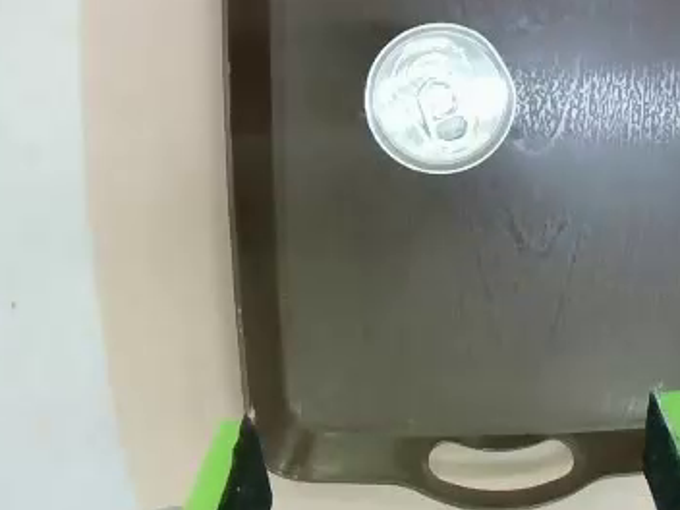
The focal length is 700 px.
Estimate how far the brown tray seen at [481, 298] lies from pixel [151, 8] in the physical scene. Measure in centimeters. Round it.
Around 24 cm
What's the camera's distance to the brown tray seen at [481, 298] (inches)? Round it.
Around 15 in
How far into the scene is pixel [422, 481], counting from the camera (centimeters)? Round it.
Around 38 cm
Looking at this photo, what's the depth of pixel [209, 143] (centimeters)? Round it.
Around 37 cm
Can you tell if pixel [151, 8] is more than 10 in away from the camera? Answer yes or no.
Yes
